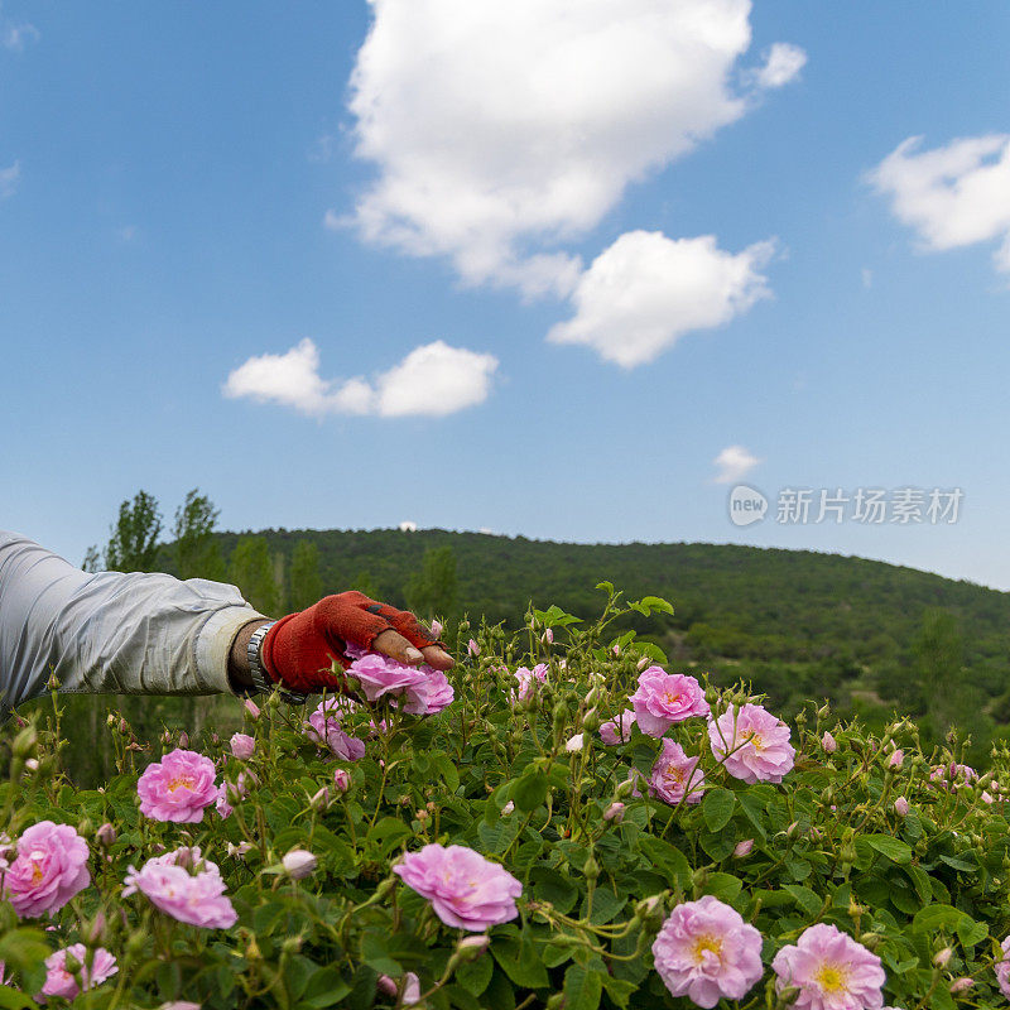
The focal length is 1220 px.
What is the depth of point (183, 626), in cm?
115.7
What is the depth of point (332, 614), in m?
0.989
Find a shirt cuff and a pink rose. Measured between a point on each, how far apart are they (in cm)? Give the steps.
Shirt cuff: pixel (220, 645), depth ≈ 111.7 cm
Pink rose: pixel (461, 885), depth ≈ 68.3 cm
Gap across the image ≈ 25.1 cm
Depth gap = 111.7 − 68.3 = 43.4 cm
Distance = √(gap across the image² + depth gap²) = √(25.1² + 43.4²) = 50.1 cm
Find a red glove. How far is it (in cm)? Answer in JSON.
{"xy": [330, 636], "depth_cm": 100.4}
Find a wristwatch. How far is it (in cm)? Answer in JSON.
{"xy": [261, 673], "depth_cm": 107.5}
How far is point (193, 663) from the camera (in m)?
1.138
